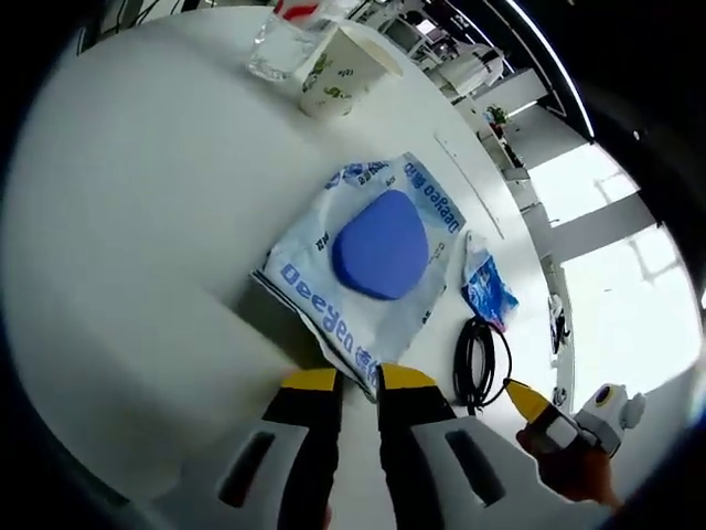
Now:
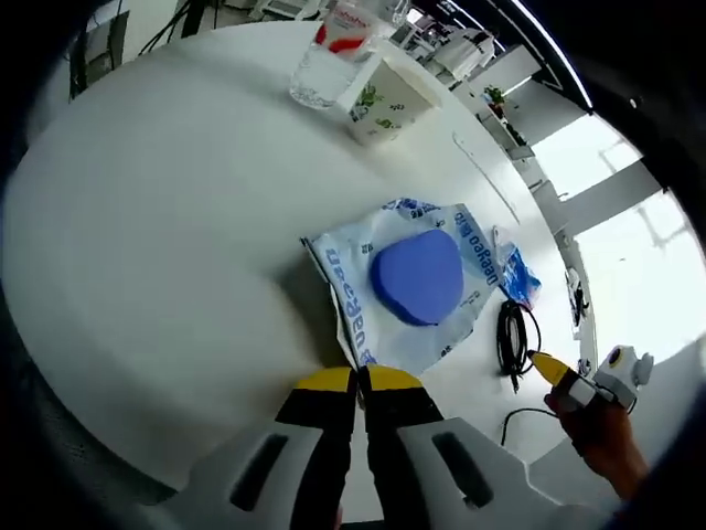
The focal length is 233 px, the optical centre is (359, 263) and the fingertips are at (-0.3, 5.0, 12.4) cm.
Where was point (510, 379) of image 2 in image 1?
[466, 410]
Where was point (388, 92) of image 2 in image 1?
[340, 59]
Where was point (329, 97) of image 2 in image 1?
[282, 68]
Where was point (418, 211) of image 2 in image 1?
[365, 175]
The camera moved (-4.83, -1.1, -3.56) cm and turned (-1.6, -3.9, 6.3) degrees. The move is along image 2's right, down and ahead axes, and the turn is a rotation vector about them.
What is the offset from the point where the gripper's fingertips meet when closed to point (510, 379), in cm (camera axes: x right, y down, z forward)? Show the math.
Match in image 1: (466, 410)
Lens distortion: too large to triangulate
Estimated depth ≈ 23.8 cm
Right of the camera ≈ 20.4 cm
Down from the camera ≈ 15.6 cm
Offset = (right, down, depth) - fingertips = (20.4, 15.6, 23.8) - (-0.3, 5.0, 12.4) = (20.7, 10.6, 11.4) cm
Is that point where the fingertips would close? no
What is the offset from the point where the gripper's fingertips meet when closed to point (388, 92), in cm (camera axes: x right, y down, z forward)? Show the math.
Match in image 1: (340, 59)
Lens distortion: too large to triangulate
Estimated depth ≈ 15.5 cm
Right of the camera ≈ 2.4 cm
Down from the camera ≈ -14.3 cm
Offset = (right, down, depth) - fingertips = (2.4, -14.3, 15.5) - (-0.3, 5.0, 12.4) = (2.7, -19.3, 3.1) cm
Is that point where the fingertips would close? no
